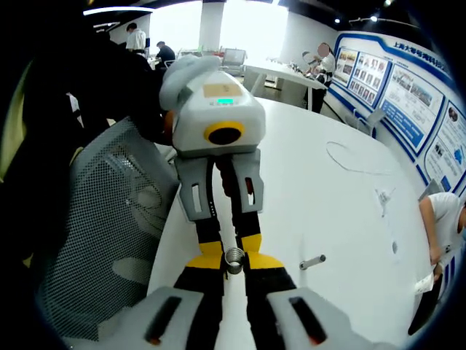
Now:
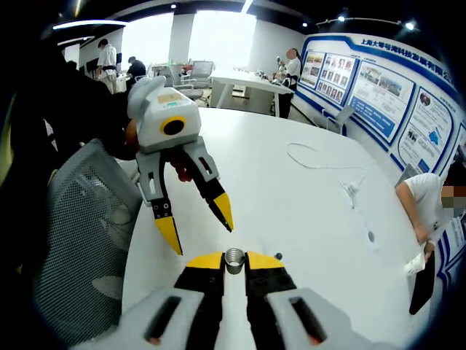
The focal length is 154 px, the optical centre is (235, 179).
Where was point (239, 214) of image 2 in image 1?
[280, 209]
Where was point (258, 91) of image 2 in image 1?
[291, 84]
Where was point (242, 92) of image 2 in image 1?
[274, 83]
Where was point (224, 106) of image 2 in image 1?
[257, 95]
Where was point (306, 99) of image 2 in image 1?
[338, 97]
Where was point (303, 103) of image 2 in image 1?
[334, 101]
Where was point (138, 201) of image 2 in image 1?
[172, 187]
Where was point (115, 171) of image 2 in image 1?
[147, 150]
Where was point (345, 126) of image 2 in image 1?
[375, 129]
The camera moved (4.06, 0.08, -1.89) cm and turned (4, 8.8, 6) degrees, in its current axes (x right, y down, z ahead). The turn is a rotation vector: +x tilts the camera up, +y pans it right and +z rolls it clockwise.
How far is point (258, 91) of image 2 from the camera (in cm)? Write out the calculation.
In image 1: (291, 84)
Lens distortion: too large to triangulate
Depth by eye ≈ 276.2 cm
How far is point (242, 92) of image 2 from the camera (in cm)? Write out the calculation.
In image 1: (274, 83)
Lens distortion: too large to triangulate
Depth by eye ≈ 394.3 cm
